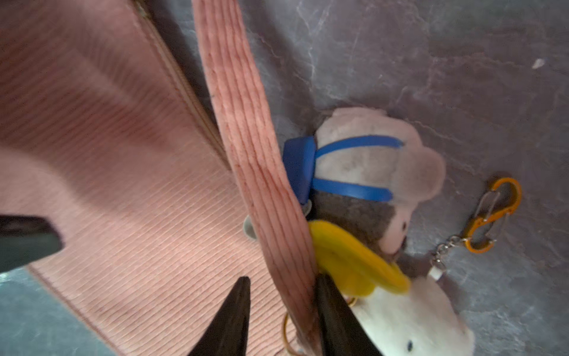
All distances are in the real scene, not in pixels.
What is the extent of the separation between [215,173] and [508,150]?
200 millimetres

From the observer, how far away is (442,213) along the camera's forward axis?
0.477 ft

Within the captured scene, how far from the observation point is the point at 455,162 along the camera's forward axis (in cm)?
14.0

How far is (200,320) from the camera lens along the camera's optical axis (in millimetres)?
128

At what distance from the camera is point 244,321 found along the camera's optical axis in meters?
0.083

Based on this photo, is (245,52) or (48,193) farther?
(48,193)

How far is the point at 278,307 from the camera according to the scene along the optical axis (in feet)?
0.430

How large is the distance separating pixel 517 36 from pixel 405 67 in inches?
2.93

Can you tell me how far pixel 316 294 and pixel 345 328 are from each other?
23mm

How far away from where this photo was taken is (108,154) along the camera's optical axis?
0.371 ft

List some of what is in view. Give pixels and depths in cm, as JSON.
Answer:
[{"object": "plush decoration", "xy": [369, 191], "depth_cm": 8.2}]

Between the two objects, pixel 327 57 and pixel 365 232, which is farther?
pixel 327 57

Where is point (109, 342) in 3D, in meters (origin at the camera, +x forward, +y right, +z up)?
(0.128, -0.110, -0.101)

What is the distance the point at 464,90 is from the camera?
133 mm

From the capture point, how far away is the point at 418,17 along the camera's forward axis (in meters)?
0.125

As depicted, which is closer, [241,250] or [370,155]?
[370,155]

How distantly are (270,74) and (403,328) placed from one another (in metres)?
0.170

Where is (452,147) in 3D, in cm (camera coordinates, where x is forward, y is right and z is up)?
(13.8, 11.9, 1.7)
